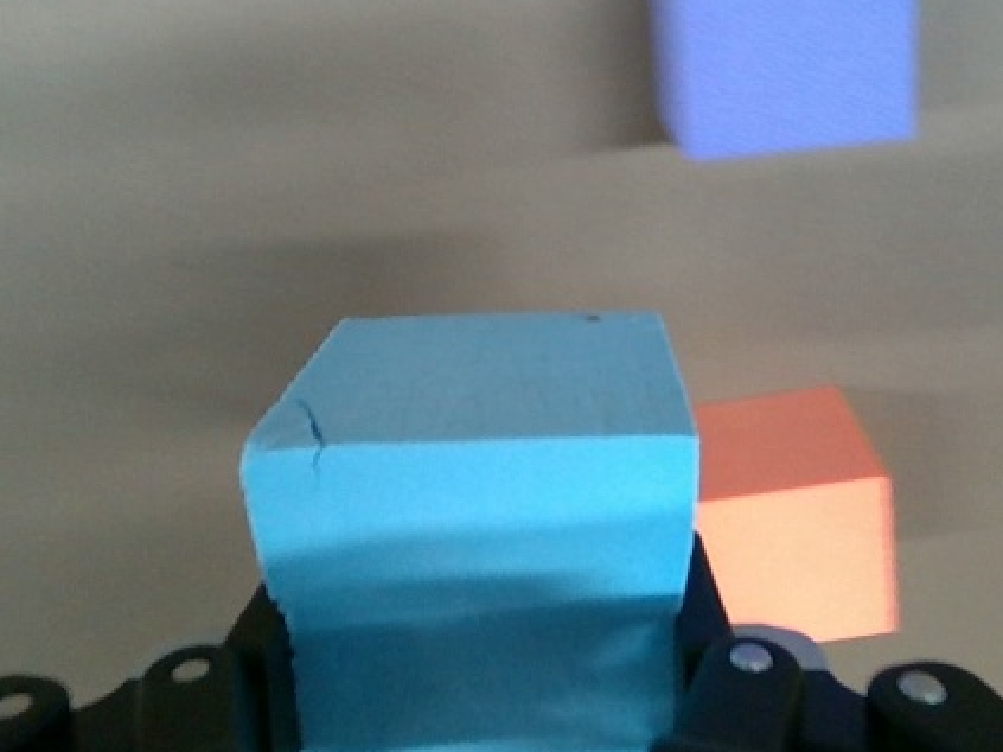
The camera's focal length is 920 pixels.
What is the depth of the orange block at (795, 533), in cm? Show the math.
True size ~ 8.2 cm
Opposite edges: (787, 391), (802, 633)
Apparent size = sqrt((802 - 787)**2 + (633 - 391)**2) = 242 px
Depth = focal length * true size / apparent size = 920 * 8.2 / 242 = 31.2 cm
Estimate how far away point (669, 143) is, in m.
0.304
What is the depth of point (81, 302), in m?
0.327
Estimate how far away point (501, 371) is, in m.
0.151
